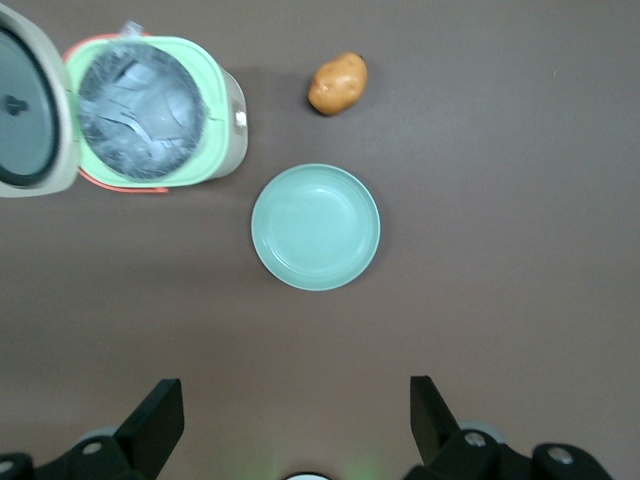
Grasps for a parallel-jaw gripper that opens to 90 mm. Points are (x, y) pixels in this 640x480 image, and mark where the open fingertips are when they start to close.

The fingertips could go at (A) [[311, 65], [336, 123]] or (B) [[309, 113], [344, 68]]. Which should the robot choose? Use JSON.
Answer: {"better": "A", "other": "finger_hits_object"}

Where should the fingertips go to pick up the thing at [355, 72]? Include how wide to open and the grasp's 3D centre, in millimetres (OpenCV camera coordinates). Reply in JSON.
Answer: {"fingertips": [[324, 58], [352, 114]], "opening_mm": 86, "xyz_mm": [20, -221, 551]}

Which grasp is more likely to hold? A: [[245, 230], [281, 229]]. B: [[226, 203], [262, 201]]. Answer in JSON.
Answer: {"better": "A", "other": "finger_hits_object"}

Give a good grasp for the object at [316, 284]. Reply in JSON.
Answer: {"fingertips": [[240, 228], [286, 231]]}

